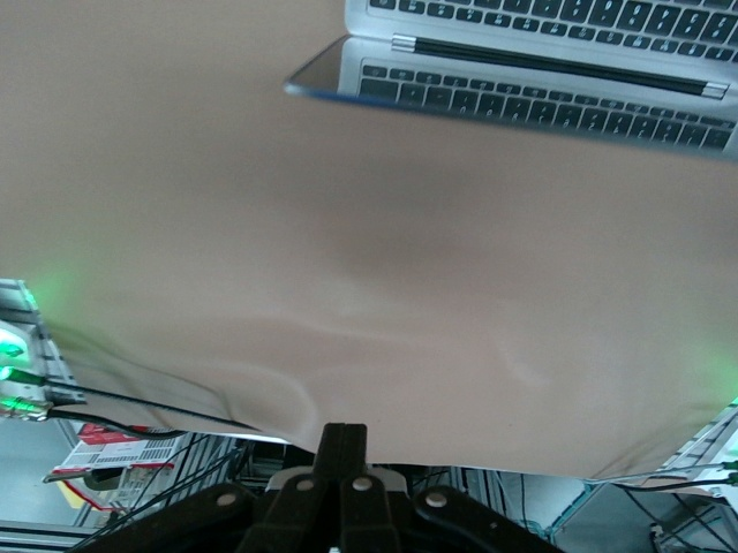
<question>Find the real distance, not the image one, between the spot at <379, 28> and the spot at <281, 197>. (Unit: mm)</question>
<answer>~156 millimetres</answer>
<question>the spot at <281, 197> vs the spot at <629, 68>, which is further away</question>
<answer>Farther: the spot at <281, 197></answer>
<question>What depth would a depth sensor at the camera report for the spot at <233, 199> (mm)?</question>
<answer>The depth is 390 millimetres.</answer>
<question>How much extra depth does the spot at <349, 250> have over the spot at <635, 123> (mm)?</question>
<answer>I'd say 88 millimetres.</answer>
